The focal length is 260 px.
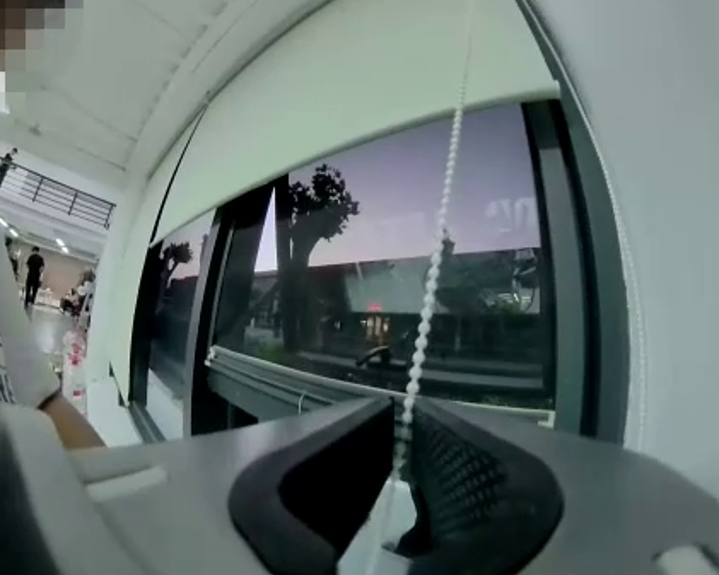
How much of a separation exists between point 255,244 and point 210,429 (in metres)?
0.571

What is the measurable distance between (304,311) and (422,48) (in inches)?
23.54

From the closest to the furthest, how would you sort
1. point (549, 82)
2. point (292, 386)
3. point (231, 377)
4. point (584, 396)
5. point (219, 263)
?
point (584, 396), point (549, 82), point (292, 386), point (231, 377), point (219, 263)

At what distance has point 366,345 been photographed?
0.419 metres

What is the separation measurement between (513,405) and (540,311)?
0.395 ft

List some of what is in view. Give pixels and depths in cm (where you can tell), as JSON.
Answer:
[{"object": "window pane", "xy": [359, 289]}, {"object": "roller blind", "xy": [359, 81], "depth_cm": 48.3}]

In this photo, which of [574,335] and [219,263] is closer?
[574,335]

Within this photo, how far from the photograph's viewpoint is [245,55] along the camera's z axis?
110.2 cm

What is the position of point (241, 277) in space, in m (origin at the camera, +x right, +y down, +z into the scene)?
(-0.324, -0.026, 0.695)

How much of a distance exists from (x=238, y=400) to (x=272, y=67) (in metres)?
1.210

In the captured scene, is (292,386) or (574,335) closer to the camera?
(574,335)

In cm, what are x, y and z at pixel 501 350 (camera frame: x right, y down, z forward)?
(17.6, 8.2, 29.1)

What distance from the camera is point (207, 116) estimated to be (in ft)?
4.211

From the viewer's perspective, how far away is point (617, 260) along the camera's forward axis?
0.605 ft

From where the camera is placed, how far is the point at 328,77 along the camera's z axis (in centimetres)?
56.2

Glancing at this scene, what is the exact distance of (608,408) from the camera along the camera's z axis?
16.8 centimetres

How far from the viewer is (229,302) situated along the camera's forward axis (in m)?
0.706

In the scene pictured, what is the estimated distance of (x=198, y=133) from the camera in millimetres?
1260
